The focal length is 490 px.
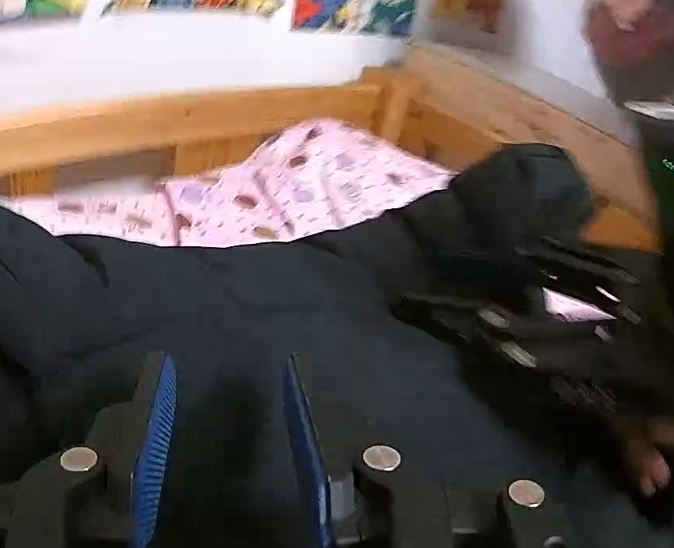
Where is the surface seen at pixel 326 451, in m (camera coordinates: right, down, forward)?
(-0.001, 0.031, 0.082)

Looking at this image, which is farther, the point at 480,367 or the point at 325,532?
the point at 480,367

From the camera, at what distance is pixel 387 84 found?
0.673 m

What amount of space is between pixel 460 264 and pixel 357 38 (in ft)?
1.827

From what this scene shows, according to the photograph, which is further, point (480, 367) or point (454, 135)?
point (454, 135)

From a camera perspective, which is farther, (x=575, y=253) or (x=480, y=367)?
(x=575, y=253)

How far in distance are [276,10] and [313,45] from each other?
0.282 ft

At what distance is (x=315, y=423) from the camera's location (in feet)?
0.293

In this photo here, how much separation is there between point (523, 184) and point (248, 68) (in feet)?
1.484

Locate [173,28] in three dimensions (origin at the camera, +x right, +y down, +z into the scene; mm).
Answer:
(-177, -280, 480)

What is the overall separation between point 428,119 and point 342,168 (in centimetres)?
31.8

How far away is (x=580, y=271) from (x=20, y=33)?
509mm

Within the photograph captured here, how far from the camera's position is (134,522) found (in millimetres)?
64

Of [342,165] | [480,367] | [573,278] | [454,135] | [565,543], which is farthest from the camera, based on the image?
[454,135]

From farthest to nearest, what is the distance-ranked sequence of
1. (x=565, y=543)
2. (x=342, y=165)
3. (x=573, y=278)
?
(x=342, y=165) > (x=573, y=278) > (x=565, y=543)

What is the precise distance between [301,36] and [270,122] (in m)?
0.148

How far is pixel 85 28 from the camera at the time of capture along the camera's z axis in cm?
40.7

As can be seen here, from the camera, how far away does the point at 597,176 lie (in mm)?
548

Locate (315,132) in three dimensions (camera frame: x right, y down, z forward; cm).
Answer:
(-1.9, -14.0, 47.0)

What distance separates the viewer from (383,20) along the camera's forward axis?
68.9 centimetres

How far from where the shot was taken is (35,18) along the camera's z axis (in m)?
0.363

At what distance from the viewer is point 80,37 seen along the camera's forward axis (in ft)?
1.343

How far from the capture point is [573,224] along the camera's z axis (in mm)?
244
